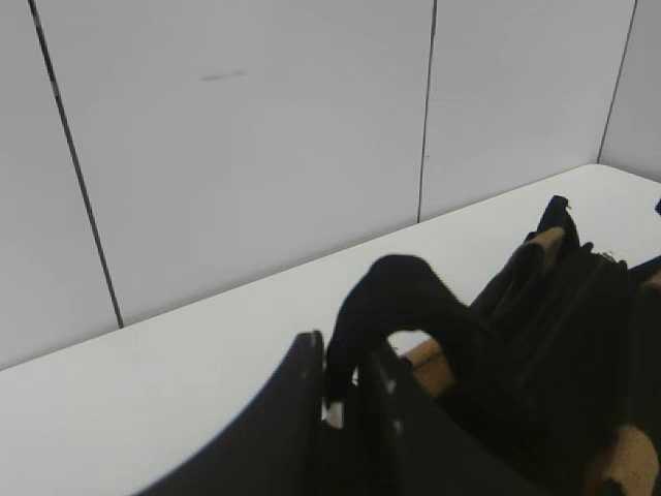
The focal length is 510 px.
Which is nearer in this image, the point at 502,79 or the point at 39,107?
the point at 39,107

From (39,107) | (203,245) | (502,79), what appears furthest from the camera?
(502,79)

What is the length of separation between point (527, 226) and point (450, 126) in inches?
6.25

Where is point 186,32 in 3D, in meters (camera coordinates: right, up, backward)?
(-0.124, 0.169, -0.431)

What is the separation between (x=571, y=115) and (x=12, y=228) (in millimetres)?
721

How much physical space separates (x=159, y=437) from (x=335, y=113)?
0.348m

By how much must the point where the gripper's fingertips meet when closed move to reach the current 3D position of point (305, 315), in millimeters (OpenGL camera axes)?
(-31, -50, -390)

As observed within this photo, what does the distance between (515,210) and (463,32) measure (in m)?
0.240

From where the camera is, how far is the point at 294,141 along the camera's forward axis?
52.7cm

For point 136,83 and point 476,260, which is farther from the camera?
point 476,260

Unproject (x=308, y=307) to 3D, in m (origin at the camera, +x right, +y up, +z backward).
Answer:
(-0.026, -0.076, -0.521)

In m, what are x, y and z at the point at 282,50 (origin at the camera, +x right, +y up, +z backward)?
(-0.049, 0.173, -0.481)

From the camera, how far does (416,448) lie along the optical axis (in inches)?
2.87

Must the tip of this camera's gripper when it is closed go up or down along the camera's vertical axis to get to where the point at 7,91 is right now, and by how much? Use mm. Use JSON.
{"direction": "up", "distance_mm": 138}

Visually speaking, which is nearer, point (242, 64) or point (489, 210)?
point (242, 64)

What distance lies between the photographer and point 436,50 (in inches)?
22.72

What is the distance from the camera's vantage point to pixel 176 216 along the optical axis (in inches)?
19.41

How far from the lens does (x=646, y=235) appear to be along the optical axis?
24.27 inches

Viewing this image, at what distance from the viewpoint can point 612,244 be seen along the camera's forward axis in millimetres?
601

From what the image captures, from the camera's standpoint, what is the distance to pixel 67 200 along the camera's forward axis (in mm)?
436

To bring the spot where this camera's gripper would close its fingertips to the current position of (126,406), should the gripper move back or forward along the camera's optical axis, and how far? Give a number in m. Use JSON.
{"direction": "forward", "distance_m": 0.296}

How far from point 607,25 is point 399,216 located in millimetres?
408

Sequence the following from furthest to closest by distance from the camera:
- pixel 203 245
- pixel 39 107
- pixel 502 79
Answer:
pixel 502 79
pixel 203 245
pixel 39 107

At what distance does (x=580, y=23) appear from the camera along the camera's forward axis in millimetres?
685

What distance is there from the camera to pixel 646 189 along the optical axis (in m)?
0.723

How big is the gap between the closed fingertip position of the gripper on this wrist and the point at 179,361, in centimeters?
37.9

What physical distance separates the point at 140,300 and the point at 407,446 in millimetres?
484
